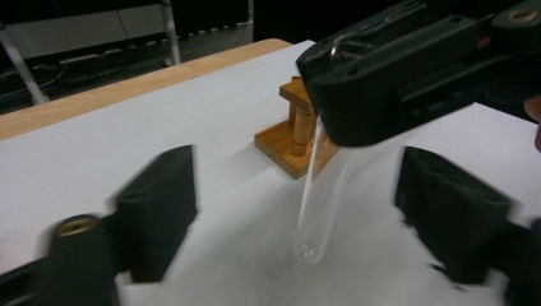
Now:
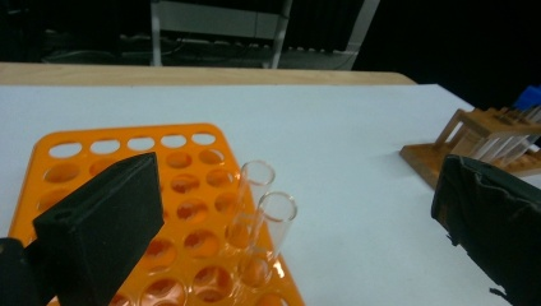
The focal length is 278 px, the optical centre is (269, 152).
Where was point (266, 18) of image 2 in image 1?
[146, 11]
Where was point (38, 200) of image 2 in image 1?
out of view
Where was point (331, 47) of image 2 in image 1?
[233, 21]
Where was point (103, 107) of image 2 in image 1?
out of view
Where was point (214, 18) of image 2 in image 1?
[87, 28]
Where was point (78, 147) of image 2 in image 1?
out of view
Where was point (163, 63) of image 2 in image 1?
[49, 95]
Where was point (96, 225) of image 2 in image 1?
on the gripper
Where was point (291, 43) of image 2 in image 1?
[190, 30]
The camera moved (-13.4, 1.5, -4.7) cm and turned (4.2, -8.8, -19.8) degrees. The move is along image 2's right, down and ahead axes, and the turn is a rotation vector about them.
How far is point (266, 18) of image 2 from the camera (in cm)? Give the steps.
Same point in image 1: (146, 11)
Lens distortion: small
Without the rotation = (146, 11) rotated by (-4.2, 8.8, 19.8) degrees = (243, 17)
Shift in x = 243 - 266 = -23 px
Pixels from centre = 243 - 269 = -26 px
Depth = (focal length · move right - pixels from centre · move ahead) / shift = (278 · (-13.4) - (-26) · (-4.7)) / (-23) = (-3725.2 - 122.2) / (-23) = -3847.4 / (-23) = 167.3 cm
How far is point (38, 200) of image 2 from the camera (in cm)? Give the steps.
Same point in image 1: out of view, so can't triangulate
Estimated depth ≈ 14.7 cm
